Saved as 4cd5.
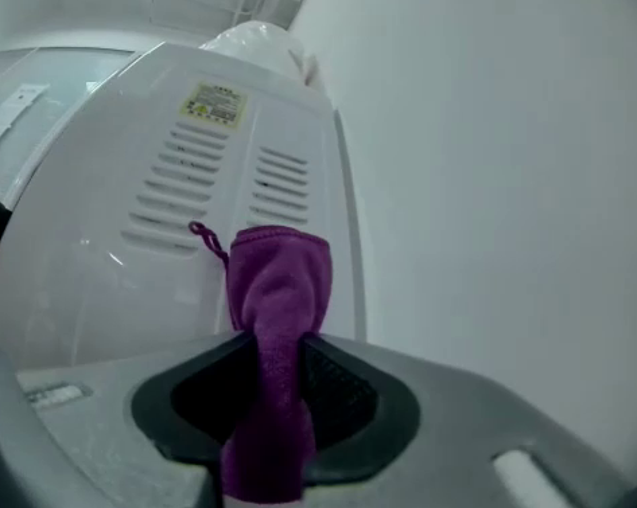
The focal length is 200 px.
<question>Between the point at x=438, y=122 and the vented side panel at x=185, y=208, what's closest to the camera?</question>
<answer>The vented side panel at x=185, y=208</answer>
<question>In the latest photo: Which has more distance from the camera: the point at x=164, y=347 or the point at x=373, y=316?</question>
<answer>The point at x=373, y=316</answer>
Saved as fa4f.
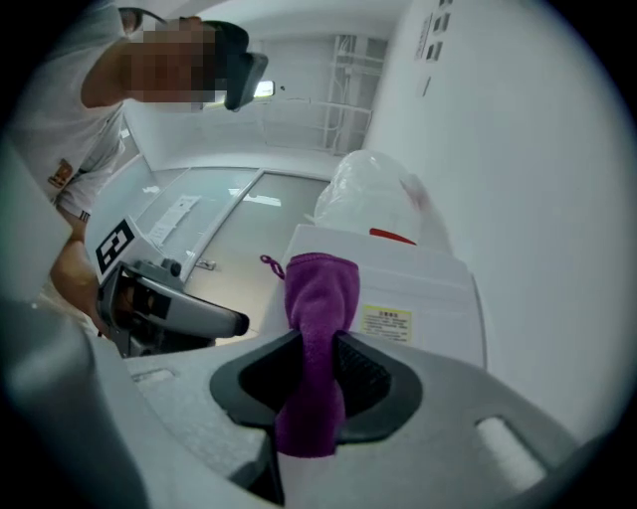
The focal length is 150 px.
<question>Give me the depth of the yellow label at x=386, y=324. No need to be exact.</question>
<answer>0.13 m</answer>
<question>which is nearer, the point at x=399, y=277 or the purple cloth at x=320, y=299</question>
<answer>The purple cloth at x=320, y=299</answer>
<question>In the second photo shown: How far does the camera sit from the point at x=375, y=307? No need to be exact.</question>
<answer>0.14 m</answer>
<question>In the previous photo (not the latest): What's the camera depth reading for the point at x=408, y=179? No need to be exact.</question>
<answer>0.17 m</answer>
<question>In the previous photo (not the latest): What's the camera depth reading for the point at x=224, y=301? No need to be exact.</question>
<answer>0.12 m</answer>
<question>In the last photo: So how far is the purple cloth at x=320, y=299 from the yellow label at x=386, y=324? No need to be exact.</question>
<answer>0.08 m</answer>
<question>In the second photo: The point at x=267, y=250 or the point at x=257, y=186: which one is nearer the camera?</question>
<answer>The point at x=267, y=250</answer>
